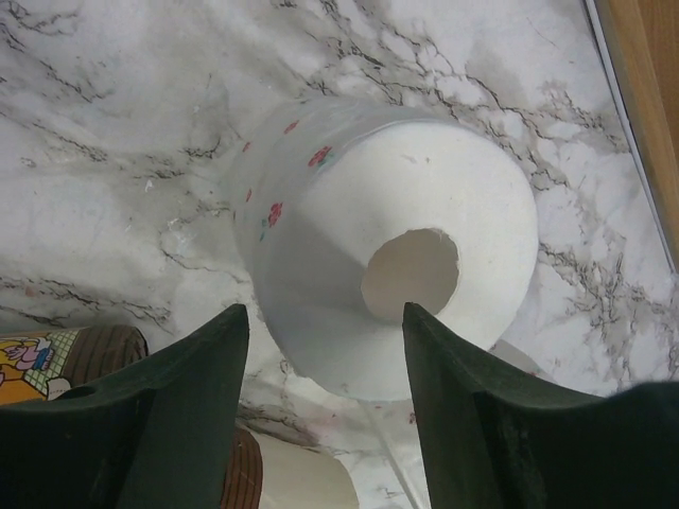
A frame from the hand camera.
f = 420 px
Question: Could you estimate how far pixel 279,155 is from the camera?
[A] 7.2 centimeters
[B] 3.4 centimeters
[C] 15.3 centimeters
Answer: C

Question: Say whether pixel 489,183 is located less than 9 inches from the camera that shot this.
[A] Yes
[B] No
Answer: A

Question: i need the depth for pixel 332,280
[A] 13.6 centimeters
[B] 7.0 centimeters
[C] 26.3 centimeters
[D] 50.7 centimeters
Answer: A

